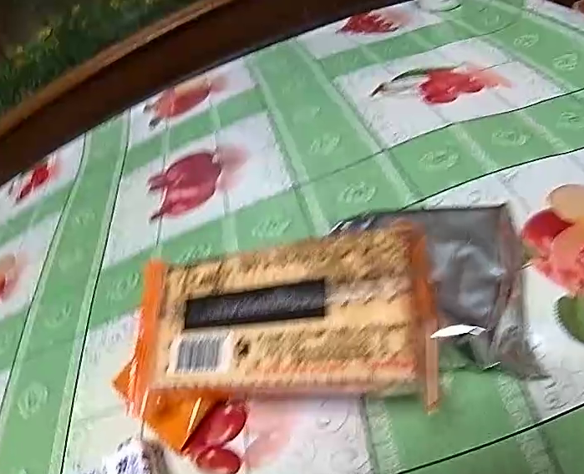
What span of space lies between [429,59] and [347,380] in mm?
326

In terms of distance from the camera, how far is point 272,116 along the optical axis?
0.409 m

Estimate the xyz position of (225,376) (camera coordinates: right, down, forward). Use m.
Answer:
(-0.023, 0.049, 0.174)

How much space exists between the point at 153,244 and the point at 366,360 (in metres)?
0.207

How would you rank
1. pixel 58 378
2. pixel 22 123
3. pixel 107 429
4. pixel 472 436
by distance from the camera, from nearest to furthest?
pixel 472 436 → pixel 107 429 → pixel 58 378 → pixel 22 123

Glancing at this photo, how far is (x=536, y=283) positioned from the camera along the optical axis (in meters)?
0.198

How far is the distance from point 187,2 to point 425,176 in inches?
41.33

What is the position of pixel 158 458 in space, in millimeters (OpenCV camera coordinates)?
(-53, 90, 189)

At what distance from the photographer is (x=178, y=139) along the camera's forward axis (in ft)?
1.465

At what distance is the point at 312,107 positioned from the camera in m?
0.395

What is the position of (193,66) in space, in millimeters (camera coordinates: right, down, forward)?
(-211, -417, 1176)

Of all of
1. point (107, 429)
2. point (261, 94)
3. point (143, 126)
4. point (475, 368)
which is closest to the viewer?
point (475, 368)

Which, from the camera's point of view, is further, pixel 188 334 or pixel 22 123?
pixel 22 123

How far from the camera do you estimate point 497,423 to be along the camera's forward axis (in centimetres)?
16.0

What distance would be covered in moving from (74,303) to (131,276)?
0.045 m

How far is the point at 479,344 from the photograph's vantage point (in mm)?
166

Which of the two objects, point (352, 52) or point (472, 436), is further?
point (352, 52)

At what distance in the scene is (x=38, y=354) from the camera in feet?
0.925

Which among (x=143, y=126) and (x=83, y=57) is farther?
(x=83, y=57)

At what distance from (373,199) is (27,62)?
1.182 m

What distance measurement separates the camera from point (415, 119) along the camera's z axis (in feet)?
1.076

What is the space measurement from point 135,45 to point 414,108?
94.9cm

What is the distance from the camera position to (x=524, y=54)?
0.358 metres
